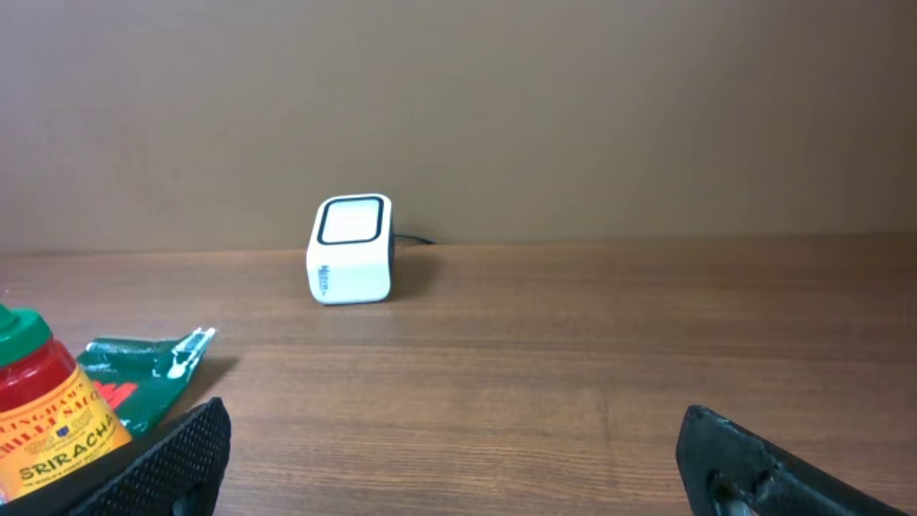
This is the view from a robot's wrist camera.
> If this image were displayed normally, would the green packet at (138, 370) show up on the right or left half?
Left.
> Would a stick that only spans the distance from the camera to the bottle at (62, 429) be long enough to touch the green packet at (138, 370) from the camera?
No.
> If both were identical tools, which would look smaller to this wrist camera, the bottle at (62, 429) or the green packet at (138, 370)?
The green packet.
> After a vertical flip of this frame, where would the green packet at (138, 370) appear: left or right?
Left.
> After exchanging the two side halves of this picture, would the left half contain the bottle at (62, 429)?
No.
